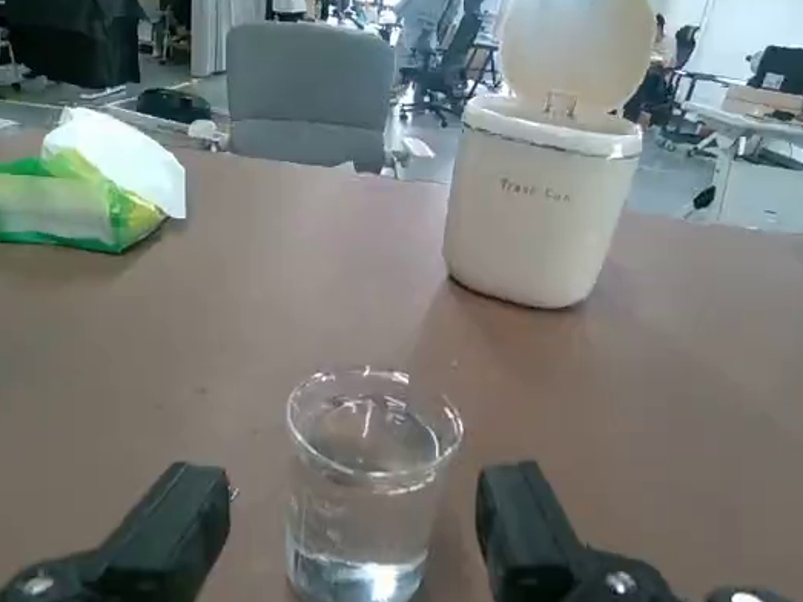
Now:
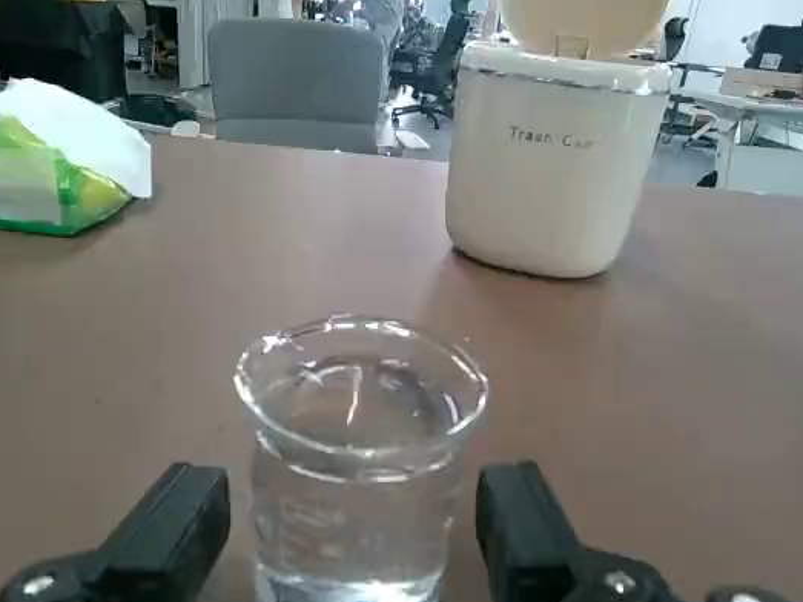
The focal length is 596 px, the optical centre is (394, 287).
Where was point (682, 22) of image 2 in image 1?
[693, 30]
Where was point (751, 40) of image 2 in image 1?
[755, 60]
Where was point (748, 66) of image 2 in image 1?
[751, 85]
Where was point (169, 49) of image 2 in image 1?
[181, 35]
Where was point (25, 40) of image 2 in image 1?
[40, 22]
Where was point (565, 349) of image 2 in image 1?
[537, 374]
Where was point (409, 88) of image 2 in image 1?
[418, 84]
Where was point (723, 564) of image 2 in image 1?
[636, 553]
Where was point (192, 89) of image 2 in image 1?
[204, 77]
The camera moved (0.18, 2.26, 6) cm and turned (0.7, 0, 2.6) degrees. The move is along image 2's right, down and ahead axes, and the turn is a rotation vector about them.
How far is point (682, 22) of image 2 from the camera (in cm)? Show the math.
Same point in image 1: (693, 30)
Lens distortion: small
With the camera's turn undone = (693, 30) rotated by (-0.7, 0, -2.6) degrees = (680, 25)
Shift in y = 25 - 22 = 3 px, too small to triangulate
Depth by eye: about 522.7 cm
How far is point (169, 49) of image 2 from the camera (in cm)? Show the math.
Same point in image 1: (181, 35)
Lens distortion: small
With the camera's turn undone = (181, 35) rotated by (-0.7, 0, -2.6) degrees = (171, 53)
Shift in y = 53 - 49 = 4 px, too small to triangulate
Depth by eye: about 582.8 cm
